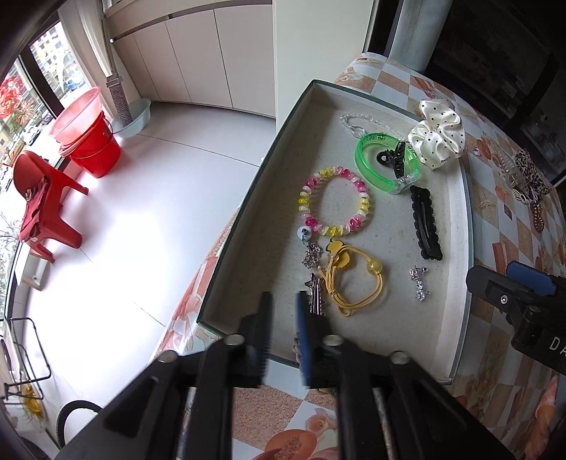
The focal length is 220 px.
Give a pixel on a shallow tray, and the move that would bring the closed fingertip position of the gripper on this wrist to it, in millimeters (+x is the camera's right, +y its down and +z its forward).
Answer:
(248, 212), offset (-29, -58, 38)

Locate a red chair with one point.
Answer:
[42,212]

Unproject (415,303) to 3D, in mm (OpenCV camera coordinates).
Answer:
(118, 55, 168)

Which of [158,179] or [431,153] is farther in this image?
[158,179]

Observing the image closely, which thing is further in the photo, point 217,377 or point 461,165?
point 461,165

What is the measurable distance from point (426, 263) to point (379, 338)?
8.6cm

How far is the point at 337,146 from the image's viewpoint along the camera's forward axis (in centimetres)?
21.9

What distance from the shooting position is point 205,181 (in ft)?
2.865

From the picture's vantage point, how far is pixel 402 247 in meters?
0.184

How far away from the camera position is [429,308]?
0.548 feet

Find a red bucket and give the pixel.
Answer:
(92, 149)

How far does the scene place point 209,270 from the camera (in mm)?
185

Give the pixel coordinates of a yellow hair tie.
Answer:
[354,280]

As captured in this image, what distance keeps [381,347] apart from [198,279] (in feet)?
0.561

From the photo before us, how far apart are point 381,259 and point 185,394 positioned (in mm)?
175

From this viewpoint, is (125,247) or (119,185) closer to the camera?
(125,247)

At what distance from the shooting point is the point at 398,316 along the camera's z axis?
16.4cm

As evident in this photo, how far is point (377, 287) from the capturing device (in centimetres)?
16.6

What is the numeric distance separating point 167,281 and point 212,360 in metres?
0.804

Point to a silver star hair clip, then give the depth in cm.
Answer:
(316, 295), 16.2 cm

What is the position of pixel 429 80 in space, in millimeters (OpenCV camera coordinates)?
(349, -391, 329)

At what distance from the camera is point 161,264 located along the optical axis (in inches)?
29.87
